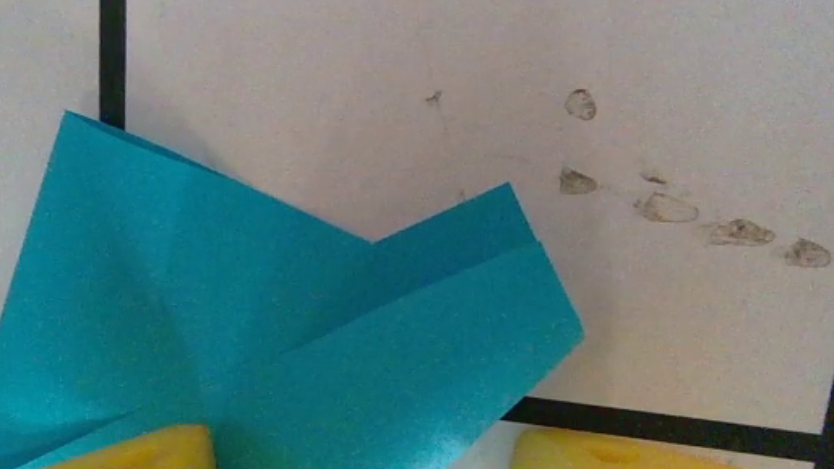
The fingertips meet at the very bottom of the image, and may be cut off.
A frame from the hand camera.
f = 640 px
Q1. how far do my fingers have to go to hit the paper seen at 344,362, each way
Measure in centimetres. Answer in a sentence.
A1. The fingertips need to go 0.4 cm left, 1.8 cm up and 0.1 cm back.

